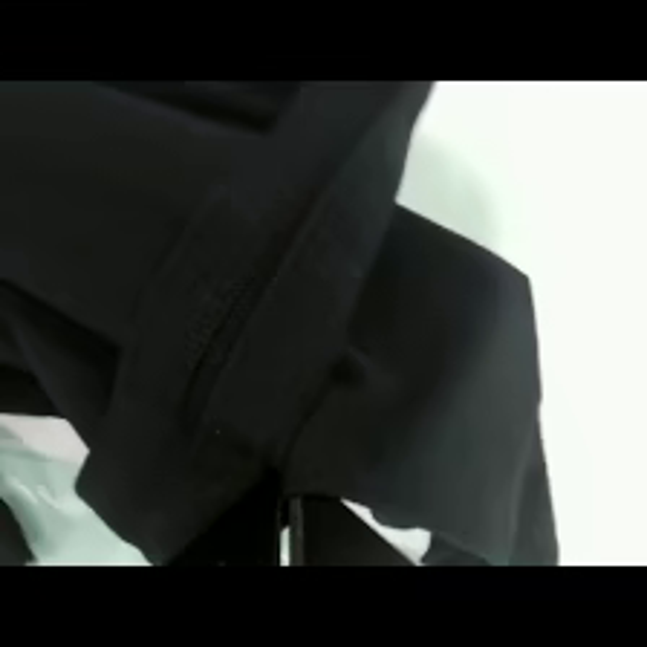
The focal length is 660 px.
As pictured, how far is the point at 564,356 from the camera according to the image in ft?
0.802

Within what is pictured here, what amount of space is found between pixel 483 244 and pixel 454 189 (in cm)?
2.2

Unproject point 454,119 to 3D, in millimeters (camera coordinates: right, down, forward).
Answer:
(61, -84, 231)

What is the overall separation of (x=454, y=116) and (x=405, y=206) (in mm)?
34

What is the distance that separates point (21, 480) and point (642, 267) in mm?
259

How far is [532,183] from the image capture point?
0.765ft

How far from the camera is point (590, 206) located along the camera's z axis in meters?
0.233

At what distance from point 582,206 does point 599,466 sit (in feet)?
0.319

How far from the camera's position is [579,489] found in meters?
0.255

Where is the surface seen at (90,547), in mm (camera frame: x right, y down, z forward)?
(-83, 83, 291)

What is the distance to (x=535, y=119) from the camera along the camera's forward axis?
22.8 cm

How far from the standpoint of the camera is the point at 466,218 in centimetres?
23.9

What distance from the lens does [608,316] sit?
0.783 feet

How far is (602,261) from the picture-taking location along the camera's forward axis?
236mm

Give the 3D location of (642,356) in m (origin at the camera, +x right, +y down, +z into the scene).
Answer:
(0.131, -0.001, 0.240)

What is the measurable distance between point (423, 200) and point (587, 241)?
0.060 metres

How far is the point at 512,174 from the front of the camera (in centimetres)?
23.3

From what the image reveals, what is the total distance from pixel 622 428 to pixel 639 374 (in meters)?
0.022
